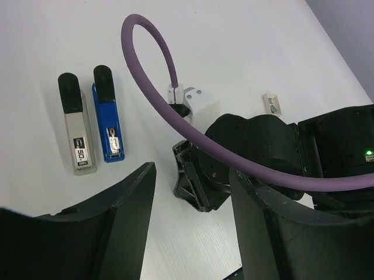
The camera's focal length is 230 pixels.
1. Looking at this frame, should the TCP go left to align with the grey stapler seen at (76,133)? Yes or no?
Yes
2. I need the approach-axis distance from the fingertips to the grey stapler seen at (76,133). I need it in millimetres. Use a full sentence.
In the pointing direction, the distance still to close between the jaws and the grey stapler seen at (76,133) is 133 mm.
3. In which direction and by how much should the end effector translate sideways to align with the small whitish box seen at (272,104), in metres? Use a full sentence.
Compared with the fingertips, the small whitish box seen at (272,104) sits off to the side by 0.185 m right.
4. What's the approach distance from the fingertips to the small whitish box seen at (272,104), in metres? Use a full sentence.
The gripper's remaining advance to be level with the small whitish box seen at (272,104) is 0.321 m.
